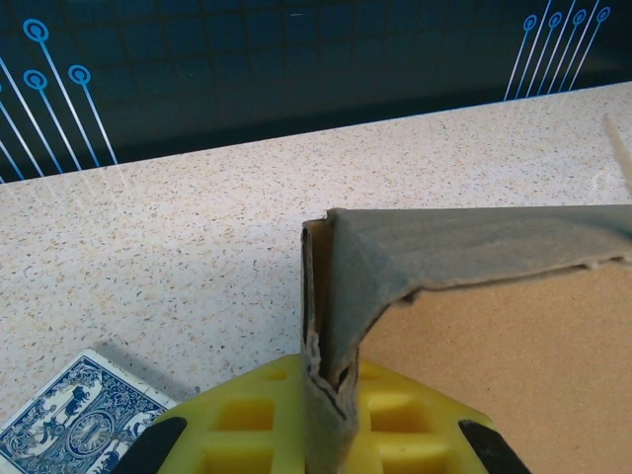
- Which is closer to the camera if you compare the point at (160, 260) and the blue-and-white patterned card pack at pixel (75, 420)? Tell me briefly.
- The blue-and-white patterned card pack at pixel (75, 420), I think.
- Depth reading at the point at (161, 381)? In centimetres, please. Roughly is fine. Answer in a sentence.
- The depth is 23cm.
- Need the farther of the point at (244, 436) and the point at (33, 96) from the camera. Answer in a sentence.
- That's the point at (33, 96).
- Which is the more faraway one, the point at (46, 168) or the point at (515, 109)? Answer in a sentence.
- It would be the point at (515, 109).
